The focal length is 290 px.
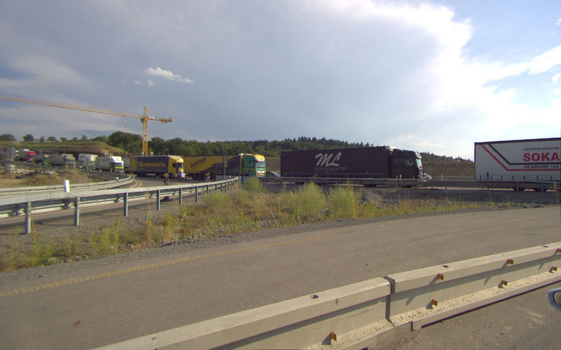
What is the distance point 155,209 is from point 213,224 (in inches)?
118

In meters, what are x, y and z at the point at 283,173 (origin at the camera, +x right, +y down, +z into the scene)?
(0.07, -0.39, 36.67)

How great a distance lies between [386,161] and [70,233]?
88.6ft

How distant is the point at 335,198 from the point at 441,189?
12760mm

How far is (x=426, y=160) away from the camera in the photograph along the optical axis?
5016 cm

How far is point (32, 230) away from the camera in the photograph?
6.74 metres

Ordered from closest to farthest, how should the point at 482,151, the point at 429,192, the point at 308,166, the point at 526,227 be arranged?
1. the point at 526,227
2. the point at 429,192
3. the point at 482,151
4. the point at 308,166

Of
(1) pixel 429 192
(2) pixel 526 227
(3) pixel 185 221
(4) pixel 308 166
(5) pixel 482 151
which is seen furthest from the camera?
(4) pixel 308 166

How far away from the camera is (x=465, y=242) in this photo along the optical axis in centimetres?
607

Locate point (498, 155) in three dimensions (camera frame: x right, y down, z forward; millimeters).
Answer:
(17889, -1773, 23844)

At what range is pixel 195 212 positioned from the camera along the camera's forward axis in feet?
42.4

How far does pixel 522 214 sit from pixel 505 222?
2.35 metres

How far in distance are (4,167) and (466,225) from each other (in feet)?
292

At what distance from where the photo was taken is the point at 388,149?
29.3 metres

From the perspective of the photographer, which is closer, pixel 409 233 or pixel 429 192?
pixel 409 233

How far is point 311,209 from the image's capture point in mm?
13877

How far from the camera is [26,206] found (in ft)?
21.6

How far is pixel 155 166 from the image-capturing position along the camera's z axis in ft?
178

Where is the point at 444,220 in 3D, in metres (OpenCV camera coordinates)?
(4.91, 1.26, 8.72)

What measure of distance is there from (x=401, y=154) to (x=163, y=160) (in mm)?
41663

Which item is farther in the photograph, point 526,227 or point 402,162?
point 402,162

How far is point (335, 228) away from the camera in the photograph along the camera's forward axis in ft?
23.7

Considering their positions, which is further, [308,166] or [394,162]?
[308,166]
